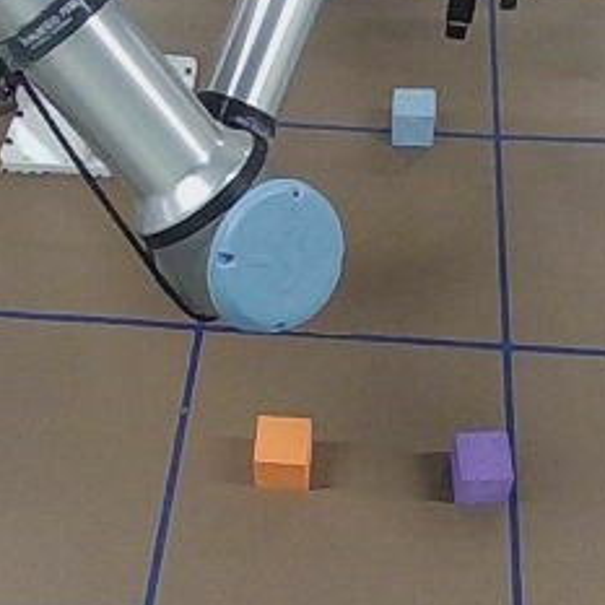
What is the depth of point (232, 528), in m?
1.086
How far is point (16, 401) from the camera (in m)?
1.183
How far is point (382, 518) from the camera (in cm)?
109.4
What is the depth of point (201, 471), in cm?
113.0
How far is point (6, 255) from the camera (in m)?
1.319
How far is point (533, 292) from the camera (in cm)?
128.3
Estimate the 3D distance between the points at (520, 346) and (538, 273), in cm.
12.9
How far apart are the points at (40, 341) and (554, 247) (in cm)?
70.3
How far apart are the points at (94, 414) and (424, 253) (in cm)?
49.4
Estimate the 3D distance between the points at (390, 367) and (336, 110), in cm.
49.3
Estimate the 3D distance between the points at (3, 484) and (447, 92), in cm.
89.4
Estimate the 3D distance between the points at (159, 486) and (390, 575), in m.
0.286
